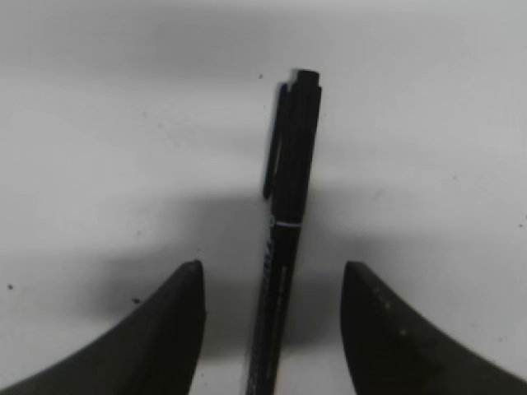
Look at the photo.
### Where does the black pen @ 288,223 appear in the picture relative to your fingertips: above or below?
Above.

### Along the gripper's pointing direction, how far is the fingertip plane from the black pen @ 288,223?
0.7 inches.

